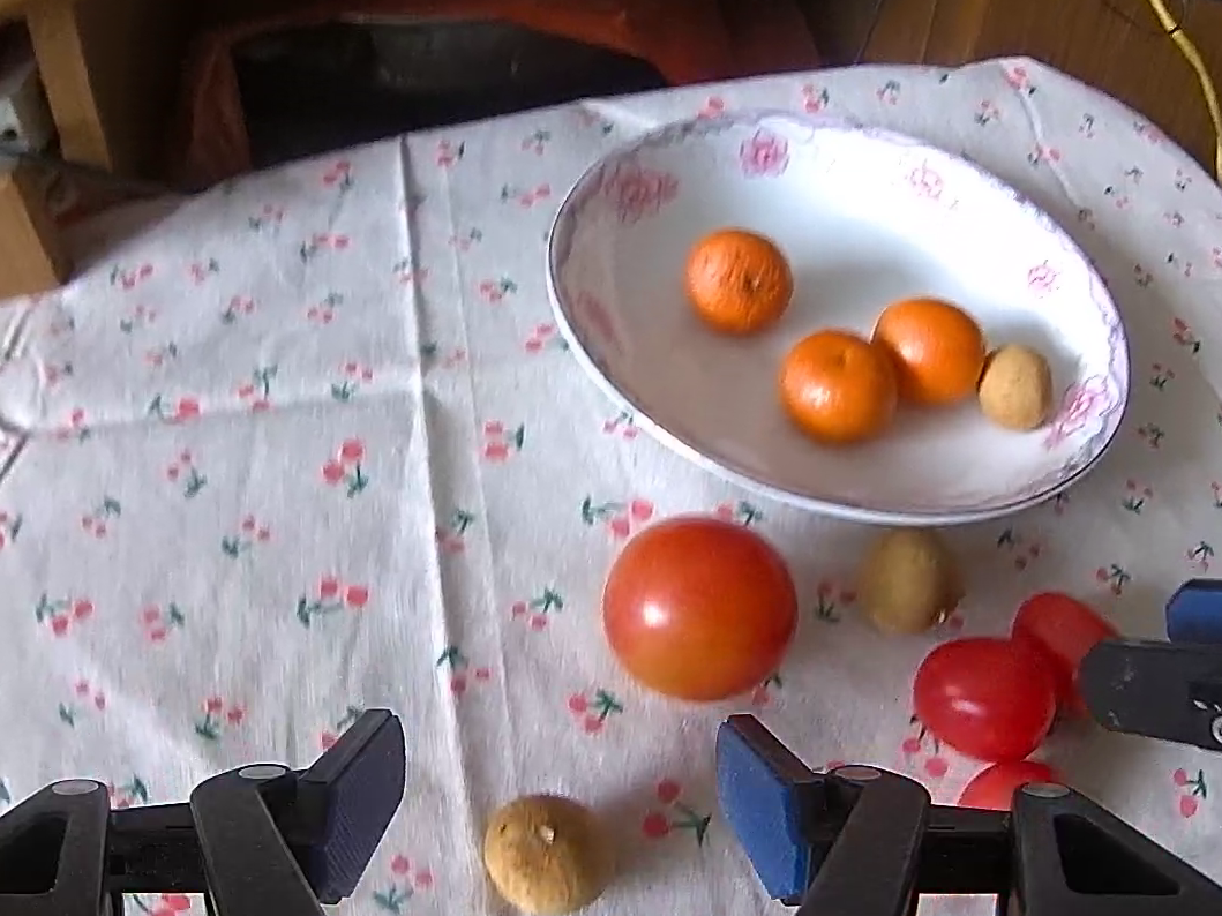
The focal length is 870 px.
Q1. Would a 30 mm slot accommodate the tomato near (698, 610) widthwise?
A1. no

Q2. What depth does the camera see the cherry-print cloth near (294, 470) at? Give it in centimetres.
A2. approx. 24.2 cm

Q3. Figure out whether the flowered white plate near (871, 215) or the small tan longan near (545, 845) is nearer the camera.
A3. the small tan longan

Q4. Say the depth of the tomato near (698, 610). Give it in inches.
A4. approx. 7.1 in

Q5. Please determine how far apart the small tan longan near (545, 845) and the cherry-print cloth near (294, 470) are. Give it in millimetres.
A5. approx. 134 mm

